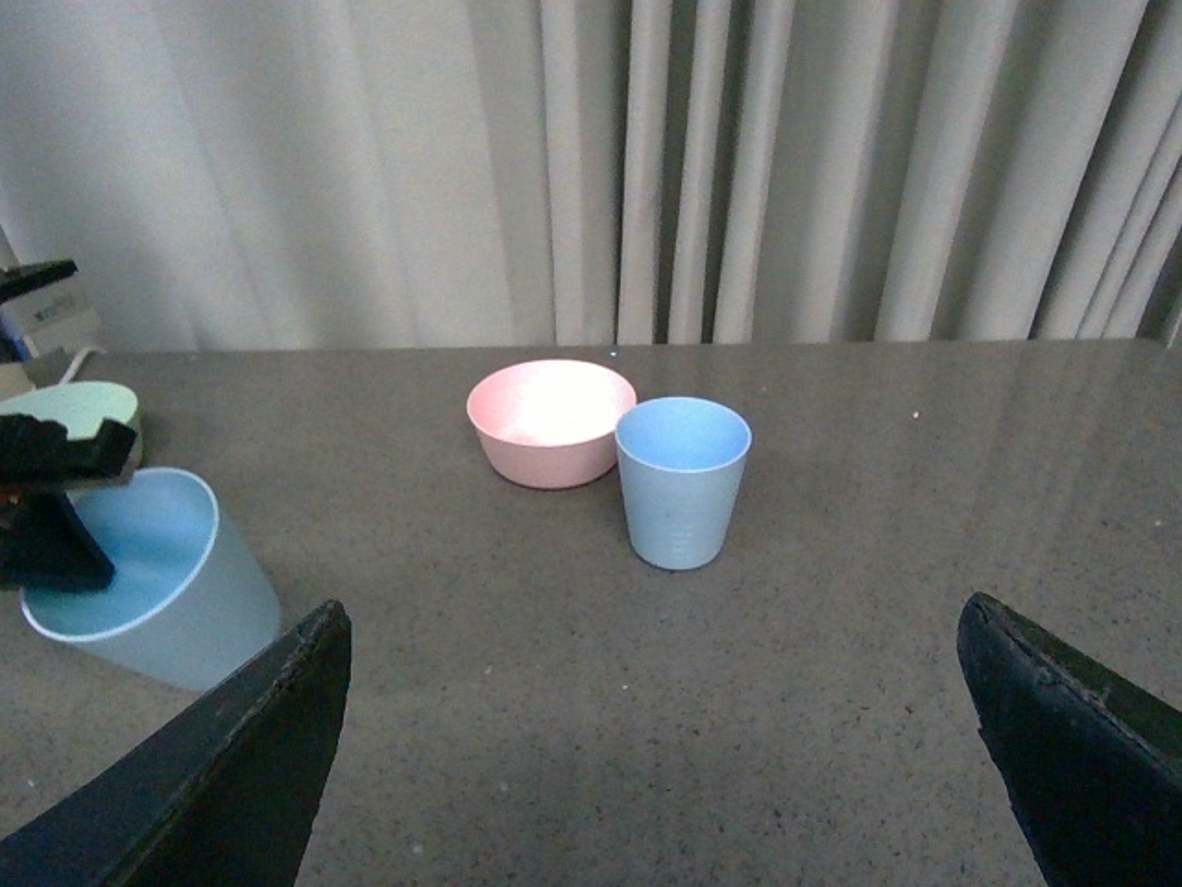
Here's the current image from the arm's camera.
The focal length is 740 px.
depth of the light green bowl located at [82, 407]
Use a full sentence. From where the picture was taken, the light green bowl located at [82, 407] is about 58 cm away.
